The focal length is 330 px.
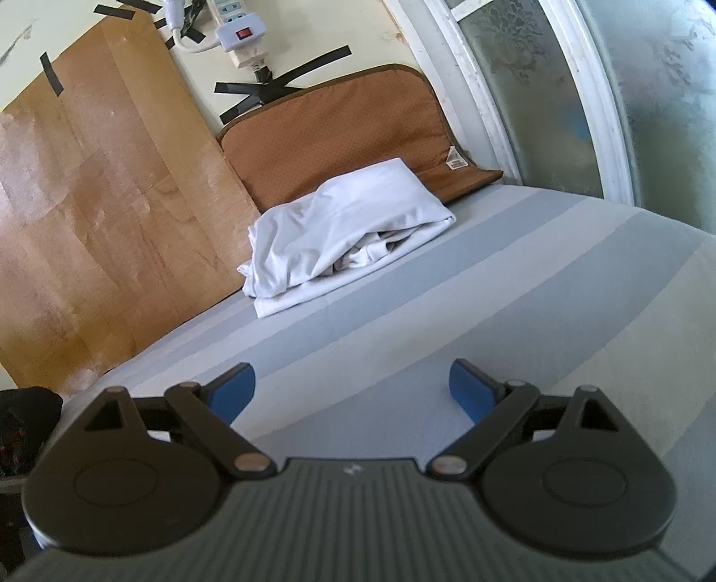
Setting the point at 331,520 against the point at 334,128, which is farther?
the point at 334,128

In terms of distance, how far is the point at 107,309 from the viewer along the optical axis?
0.489m

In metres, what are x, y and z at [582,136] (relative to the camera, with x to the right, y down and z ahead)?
(0.282, -0.189, 0.305)

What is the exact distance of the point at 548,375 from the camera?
0.124 metres

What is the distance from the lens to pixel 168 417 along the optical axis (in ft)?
0.245

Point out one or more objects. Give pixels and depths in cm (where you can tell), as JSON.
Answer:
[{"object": "taped power strip", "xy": [236, 32], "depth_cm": 34.1}, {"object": "cloth", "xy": [351, 216], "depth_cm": 34.0}, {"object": "white-framed frosted glass door", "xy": [581, 90]}, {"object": "brown padded mat", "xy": [331, 134], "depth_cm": 46.5}]

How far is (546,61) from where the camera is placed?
0.923 ft

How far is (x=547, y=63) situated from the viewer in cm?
28.1

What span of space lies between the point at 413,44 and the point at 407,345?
0.506 m

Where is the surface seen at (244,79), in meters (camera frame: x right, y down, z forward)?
(-0.169, -0.327, 0.422)

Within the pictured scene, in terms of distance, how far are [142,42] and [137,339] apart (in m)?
0.528

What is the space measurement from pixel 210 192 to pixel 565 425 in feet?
1.693

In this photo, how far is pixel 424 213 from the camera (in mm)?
292

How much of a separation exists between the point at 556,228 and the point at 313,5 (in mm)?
511

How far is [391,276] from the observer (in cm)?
27.2

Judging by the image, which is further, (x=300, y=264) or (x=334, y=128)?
(x=334, y=128)

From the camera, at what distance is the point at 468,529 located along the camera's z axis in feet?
0.132
